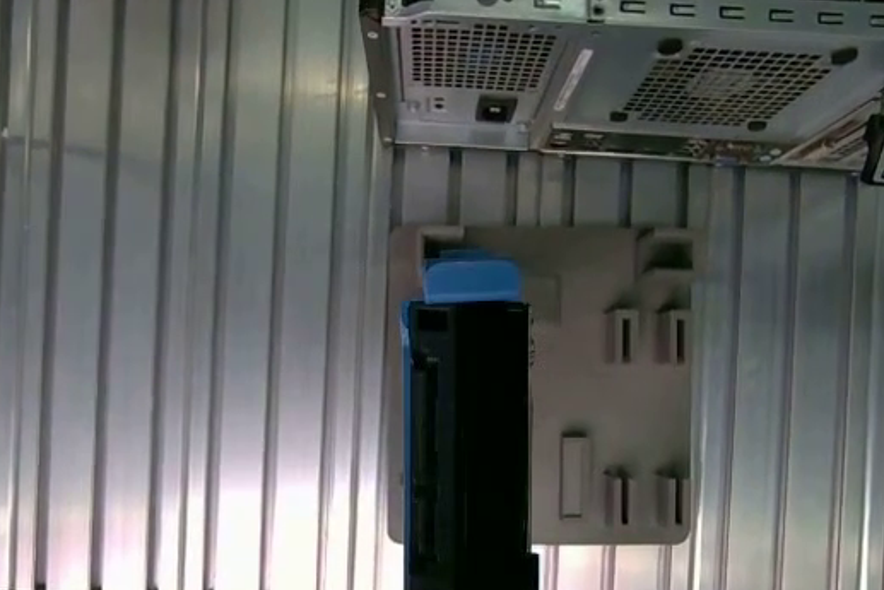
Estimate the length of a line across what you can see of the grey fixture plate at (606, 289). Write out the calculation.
Physical size ~ 21.6 cm
Edges: (539, 543), (543, 228)
Size in the image = sqrt((543 - 539)**2 + (543 - 228)**2) = 315 px
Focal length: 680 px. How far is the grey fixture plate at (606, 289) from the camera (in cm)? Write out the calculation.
Distance from the camera = focal length * physical size / size in the image = 680 * 21.6 / 315 = 46.6 cm
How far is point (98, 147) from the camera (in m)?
0.468
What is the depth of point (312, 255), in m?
0.470
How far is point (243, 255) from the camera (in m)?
0.470
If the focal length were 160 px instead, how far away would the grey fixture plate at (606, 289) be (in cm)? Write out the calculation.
Distance from the camera = focal length * physical size / size in the image = 160 * 21.6 / 315 = 11.0 cm
